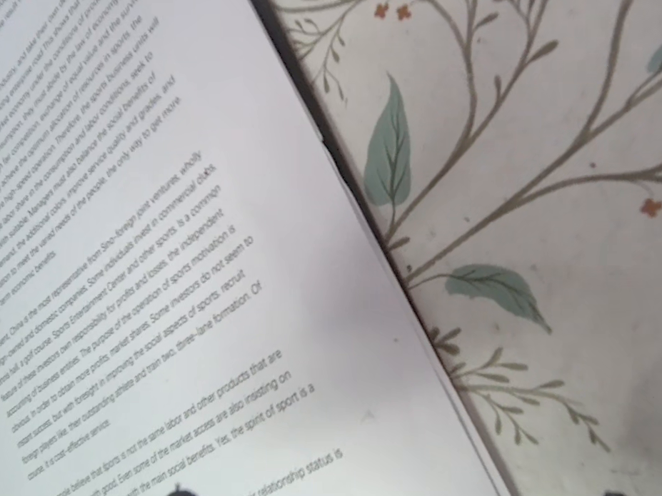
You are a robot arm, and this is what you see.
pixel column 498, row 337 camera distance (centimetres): 11.4
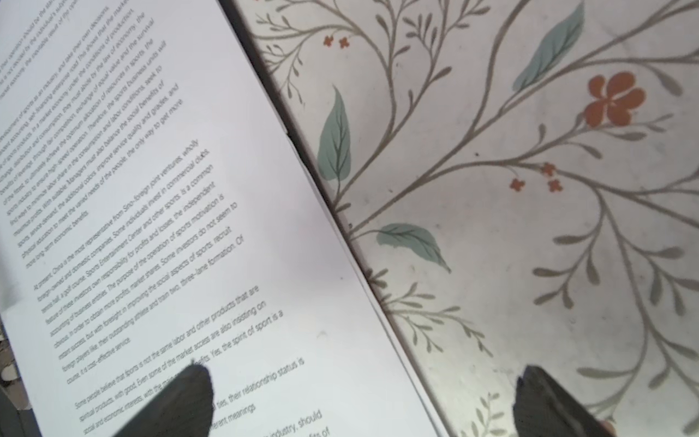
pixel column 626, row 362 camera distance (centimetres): 10.6
